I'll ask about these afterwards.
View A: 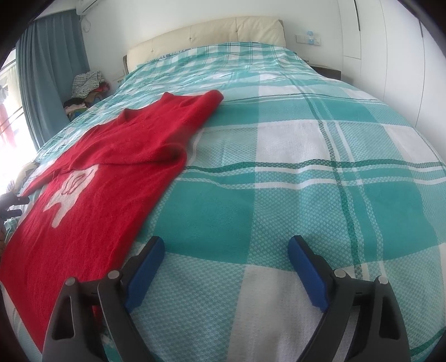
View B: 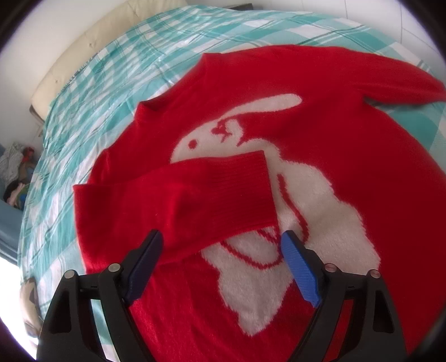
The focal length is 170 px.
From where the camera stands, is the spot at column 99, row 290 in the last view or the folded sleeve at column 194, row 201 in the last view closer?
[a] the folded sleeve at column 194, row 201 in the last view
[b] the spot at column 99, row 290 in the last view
b

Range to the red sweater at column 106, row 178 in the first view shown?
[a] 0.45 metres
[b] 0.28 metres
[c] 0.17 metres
c

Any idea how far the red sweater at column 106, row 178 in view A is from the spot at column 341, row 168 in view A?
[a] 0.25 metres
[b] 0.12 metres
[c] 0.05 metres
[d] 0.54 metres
a

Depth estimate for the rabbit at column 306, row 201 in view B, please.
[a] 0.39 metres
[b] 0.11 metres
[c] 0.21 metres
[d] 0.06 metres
b

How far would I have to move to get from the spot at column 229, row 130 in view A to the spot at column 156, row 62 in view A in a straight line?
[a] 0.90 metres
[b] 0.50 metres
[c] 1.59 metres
c

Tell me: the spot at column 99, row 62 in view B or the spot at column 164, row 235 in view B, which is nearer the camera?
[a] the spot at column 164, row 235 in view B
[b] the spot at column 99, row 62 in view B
a

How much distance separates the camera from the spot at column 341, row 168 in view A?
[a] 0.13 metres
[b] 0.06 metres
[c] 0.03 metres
a

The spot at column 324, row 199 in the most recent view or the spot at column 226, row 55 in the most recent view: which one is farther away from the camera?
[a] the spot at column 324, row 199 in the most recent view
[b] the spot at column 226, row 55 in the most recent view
b

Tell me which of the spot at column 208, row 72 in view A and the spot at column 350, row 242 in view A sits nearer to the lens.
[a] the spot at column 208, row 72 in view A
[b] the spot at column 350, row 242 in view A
b

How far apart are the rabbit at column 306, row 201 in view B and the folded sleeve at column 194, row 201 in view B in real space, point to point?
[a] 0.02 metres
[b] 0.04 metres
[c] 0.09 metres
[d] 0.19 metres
c

